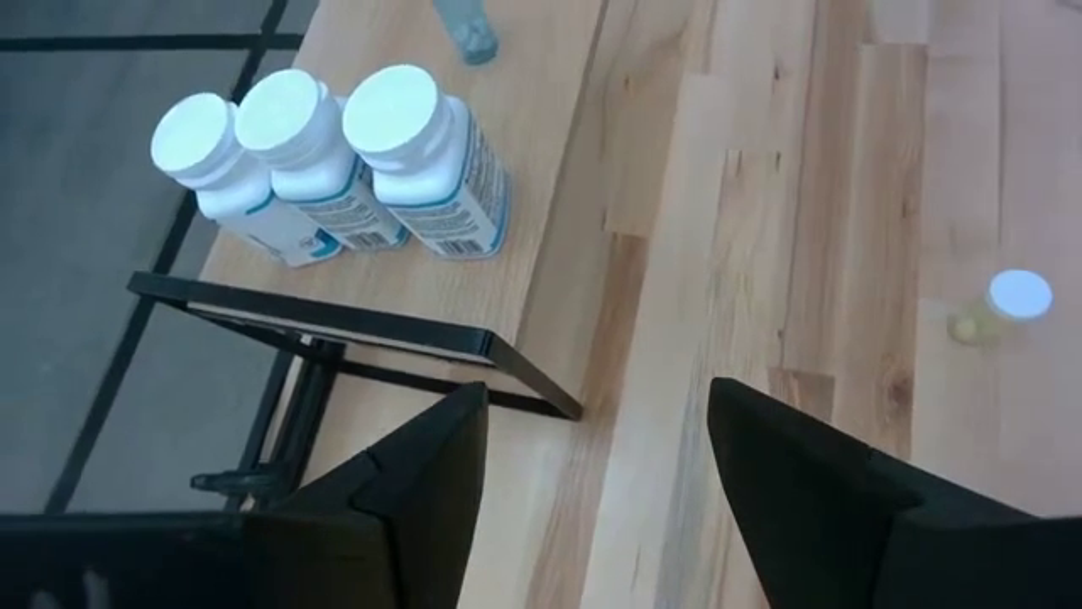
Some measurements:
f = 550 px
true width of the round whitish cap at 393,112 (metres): 0.04
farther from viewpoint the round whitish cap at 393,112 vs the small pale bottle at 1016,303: small pale bottle
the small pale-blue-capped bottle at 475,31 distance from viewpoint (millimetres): 292
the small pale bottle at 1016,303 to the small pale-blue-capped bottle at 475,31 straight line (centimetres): 31
